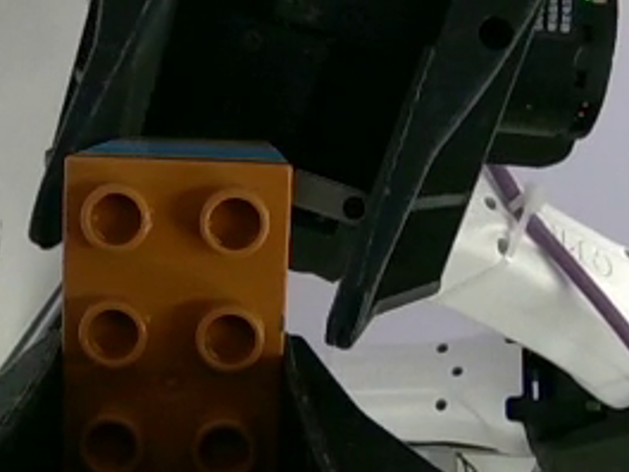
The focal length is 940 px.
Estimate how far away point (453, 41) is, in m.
0.19
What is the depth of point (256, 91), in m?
0.22
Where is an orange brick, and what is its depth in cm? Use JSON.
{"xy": [177, 241], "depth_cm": 12.6}
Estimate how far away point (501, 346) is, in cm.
53.2
